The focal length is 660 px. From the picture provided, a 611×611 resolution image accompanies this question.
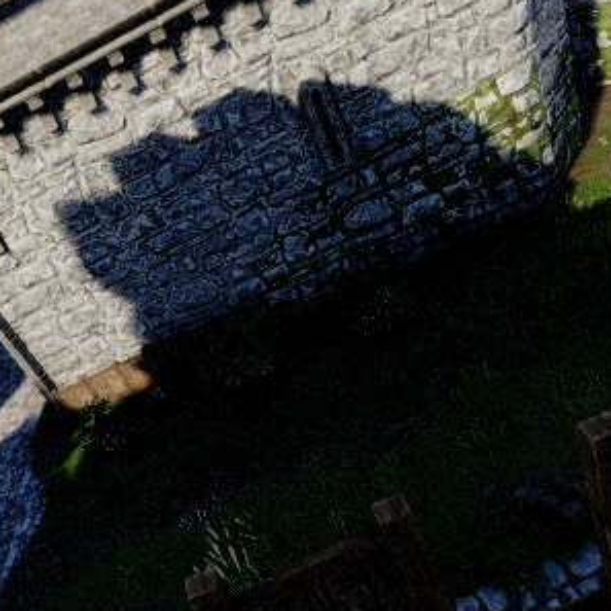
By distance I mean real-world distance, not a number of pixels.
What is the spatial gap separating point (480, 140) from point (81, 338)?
1134 cm

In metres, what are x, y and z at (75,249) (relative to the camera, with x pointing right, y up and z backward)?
(-5.87, 1.36, -16.11)

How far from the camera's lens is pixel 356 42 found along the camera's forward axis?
51.1 ft

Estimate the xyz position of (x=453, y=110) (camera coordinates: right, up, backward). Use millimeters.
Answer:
(3334, 4521, -16850)

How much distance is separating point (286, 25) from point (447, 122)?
456 cm

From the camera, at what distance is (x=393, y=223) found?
58.6 ft

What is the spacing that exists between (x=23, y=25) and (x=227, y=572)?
11406mm

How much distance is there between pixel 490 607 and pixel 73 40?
42.0 feet

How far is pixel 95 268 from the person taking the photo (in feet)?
54.1

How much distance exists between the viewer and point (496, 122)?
17264mm

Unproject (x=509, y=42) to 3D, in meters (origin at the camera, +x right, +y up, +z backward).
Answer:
(4.42, 5.84, -16.42)

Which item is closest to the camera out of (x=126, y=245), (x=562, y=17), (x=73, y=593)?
(x=73, y=593)

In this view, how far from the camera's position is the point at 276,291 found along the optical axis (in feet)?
59.1

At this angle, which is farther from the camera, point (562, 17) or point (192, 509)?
point (562, 17)

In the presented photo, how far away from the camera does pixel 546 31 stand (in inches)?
683

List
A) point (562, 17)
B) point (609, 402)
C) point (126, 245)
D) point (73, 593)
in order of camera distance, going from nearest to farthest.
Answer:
point (609, 402)
point (73, 593)
point (126, 245)
point (562, 17)

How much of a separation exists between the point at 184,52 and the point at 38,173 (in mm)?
4328

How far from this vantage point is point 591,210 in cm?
1752

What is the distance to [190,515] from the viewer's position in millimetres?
13029

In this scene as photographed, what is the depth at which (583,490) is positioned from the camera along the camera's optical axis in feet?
28.4

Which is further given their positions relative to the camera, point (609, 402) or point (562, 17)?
point (562, 17)

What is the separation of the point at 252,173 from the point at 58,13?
17.9 feet
